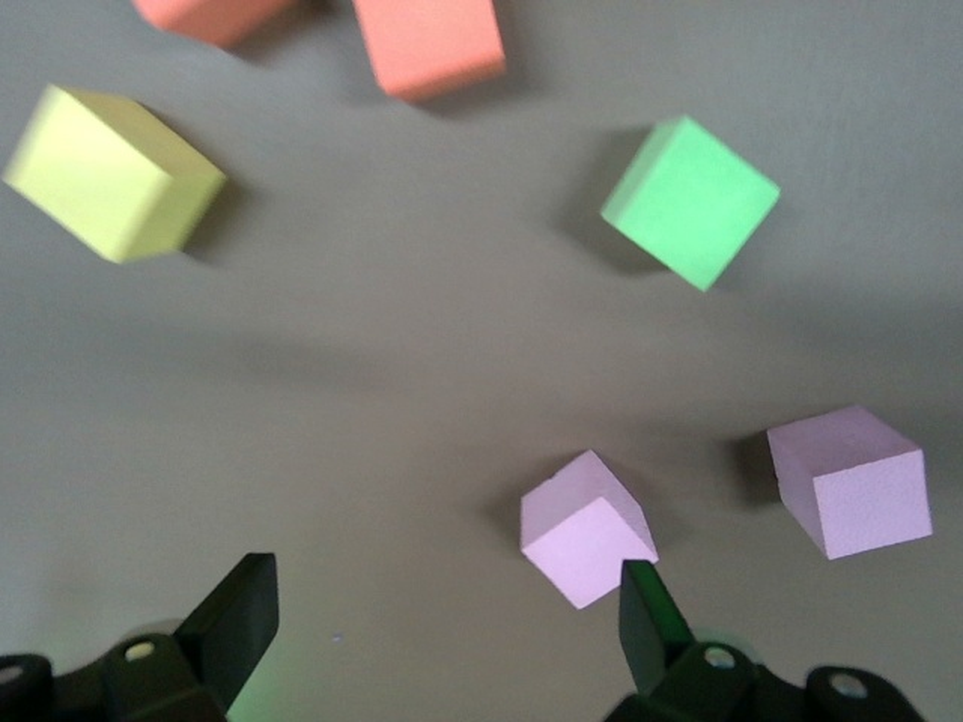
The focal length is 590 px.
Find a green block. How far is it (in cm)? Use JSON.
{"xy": [689, 202], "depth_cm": 28.3}
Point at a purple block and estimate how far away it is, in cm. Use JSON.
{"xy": [850, 474], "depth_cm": 32.7}
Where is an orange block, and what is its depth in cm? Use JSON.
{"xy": [429, 45], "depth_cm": 26.8}
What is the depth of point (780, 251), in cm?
34.9
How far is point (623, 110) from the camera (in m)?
0.328
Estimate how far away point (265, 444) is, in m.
0.409
